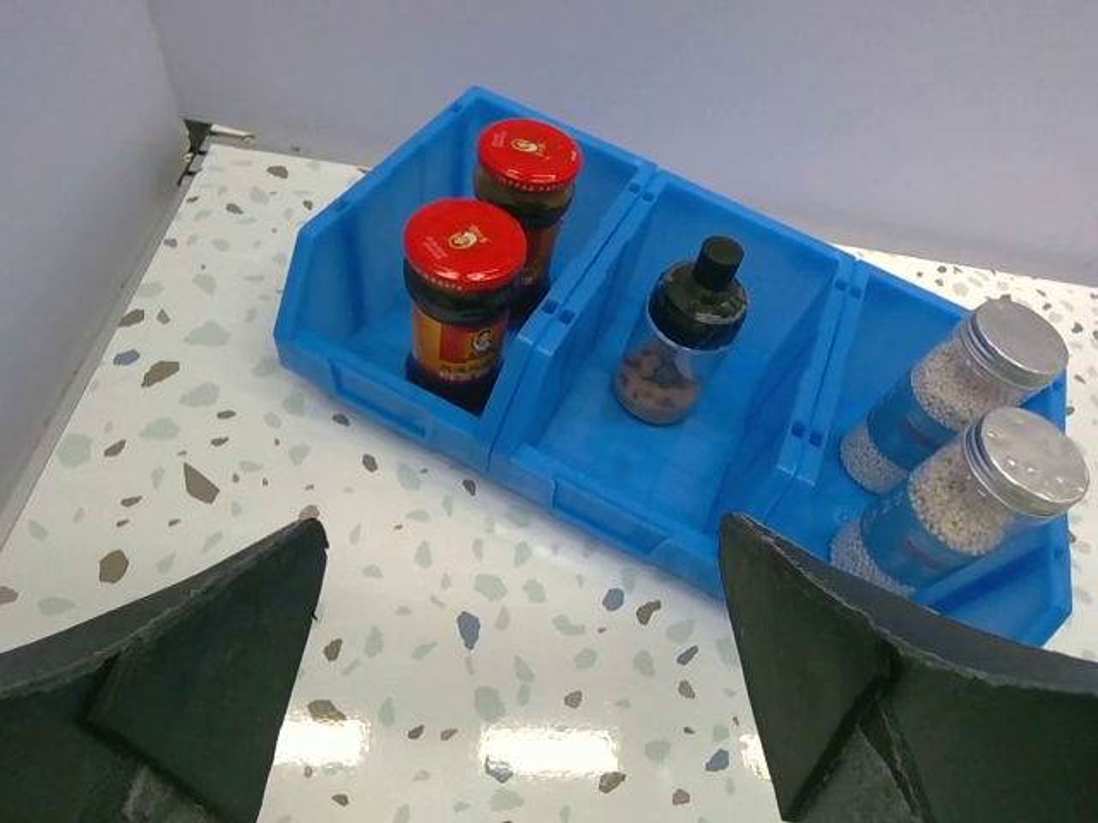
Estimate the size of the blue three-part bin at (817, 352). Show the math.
True size ≈ 39.0 cm
Edge pixels: (335, 200), (836, 451)
Size in the image = √((836 − 335)² + (451 − 200)²) = 560 px
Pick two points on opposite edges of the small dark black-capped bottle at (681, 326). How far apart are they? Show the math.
True size ≈ 5.8 cm
Edge pixels: (646, 306), (726, 352)
Size in the image = √((726 − 646)² + (352 − 306)²) = 92 px
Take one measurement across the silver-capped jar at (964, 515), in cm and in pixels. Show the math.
True size ≈ 5.8 cm
Edge pixels: (922, 463), (993, 551)
Size in the image = √((993 − 922)² + (551 − 463)²) = 113 px
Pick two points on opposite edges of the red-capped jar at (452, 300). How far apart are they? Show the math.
True size ≈ 5.5 cm
Edge pixels: (408, 290), (506, 313)
Size in the image = √((506 − 408)² + (313 − 290)²) = 101 px
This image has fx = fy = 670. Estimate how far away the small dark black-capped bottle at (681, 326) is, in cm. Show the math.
Depth = focal length × true size ÷ size in the image = 670 × 5.8 ÷ 92 = 42.2 cm
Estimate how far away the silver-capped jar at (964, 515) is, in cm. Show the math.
Depth = focal length × true size ÷ size in the image = 670 × 5.8 ÷ 113 = 34.4 cm
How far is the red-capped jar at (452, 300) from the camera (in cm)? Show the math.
Depth = focal length × true size ÷ size in the image = 670 × 5.5 ÷ 101 = 36.5 cm
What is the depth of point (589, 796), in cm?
34.2
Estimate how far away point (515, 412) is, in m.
0.374
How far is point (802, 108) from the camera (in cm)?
57.1
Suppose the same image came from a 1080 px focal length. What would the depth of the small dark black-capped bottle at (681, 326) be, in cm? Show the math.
Depth = focal length × true size ÷ size in the image = 1080 × 5.8 ÷ 92 = 68.1 cm
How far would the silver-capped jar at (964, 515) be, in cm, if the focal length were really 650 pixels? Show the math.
Depth = focal length × true size ÷ size in the image = 650 × 5.8 ÷ 113 = 33.4 cm
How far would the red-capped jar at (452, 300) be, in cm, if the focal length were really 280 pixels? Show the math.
Depth = focal length × true size ÷ size in the image = 280 × 5.5 ÷ 101 = 15.2 cm
